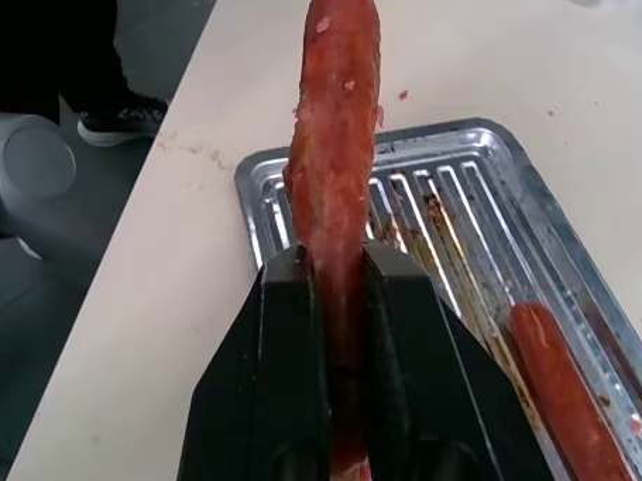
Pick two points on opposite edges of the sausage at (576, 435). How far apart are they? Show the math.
Physical span ≈ 1.7 cm
Opposite edges: (559, 444), (604, 422)
Span in pixels = √((604 - 559)² + (444 - 422)²) = 50 px
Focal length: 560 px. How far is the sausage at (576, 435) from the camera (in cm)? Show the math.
Distance = focal length × physical span / span in pixels = 560 × 1.7 / 50 = 19.0 cm
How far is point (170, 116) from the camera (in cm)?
28.0
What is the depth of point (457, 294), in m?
0.23
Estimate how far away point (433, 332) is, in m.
0.07
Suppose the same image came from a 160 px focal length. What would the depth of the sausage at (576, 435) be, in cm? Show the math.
Distance = focal length × physical span / span in pixels = 160 × 1.7 / 50 = 5.4 cm
